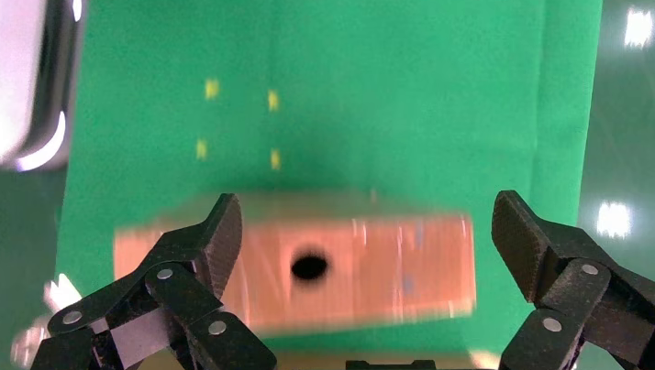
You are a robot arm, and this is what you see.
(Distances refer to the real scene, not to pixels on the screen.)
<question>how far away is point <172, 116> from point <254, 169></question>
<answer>100 mm</answer>
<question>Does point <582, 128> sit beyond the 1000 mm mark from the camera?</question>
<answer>no</answer>
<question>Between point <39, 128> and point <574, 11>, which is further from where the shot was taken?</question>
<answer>point <574, 11></answer>
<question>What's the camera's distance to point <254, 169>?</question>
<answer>429 mm</answer>
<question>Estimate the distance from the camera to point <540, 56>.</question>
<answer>463 mm</answer>
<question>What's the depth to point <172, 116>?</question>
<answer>417 mm</answer>
